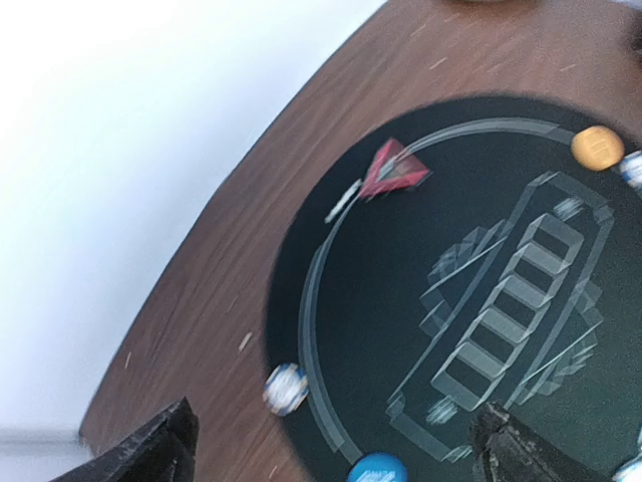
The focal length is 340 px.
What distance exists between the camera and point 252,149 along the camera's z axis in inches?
17.34

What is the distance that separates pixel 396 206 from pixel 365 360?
0.153 m

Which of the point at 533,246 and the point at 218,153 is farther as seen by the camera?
the point at 218,153

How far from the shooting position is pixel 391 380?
28.0 centimetres

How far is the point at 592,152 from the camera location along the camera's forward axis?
0.872ft

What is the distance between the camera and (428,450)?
0.247 meters

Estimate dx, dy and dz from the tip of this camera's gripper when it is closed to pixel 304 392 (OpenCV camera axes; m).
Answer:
(-0.025, 0.080, 0.208)

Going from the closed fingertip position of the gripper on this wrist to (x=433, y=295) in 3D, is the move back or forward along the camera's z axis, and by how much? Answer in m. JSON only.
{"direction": "forward", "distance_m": 0.197}

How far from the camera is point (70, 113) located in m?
0.250

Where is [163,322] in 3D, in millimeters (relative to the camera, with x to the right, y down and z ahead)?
(-220, 94, 402)

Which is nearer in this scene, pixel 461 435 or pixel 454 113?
pixel 461 435

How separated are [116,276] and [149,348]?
0.106m

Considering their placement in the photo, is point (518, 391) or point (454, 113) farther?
point (454, 113)

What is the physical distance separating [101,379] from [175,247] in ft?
0.822

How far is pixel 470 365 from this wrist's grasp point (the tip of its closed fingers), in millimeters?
209

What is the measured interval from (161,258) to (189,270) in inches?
2.02

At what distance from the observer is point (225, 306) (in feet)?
1.219

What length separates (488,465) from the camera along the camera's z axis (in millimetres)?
79

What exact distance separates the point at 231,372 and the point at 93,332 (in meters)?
0.233

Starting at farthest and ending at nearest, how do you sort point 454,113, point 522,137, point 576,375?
point 454,113, point 522,137, point 576,375

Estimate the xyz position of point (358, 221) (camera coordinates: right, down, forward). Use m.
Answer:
(0.029, -0.030, 0.341)

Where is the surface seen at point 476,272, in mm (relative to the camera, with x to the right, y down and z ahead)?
(131, 19, 282)

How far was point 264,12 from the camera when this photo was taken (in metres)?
0.345

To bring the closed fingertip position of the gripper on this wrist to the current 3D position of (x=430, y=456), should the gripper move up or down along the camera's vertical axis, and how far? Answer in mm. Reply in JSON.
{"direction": "down", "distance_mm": 122}

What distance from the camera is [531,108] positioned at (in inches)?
12.12

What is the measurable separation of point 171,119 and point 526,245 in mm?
397

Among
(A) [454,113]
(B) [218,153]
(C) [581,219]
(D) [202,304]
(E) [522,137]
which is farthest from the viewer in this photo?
(B) [218,153]
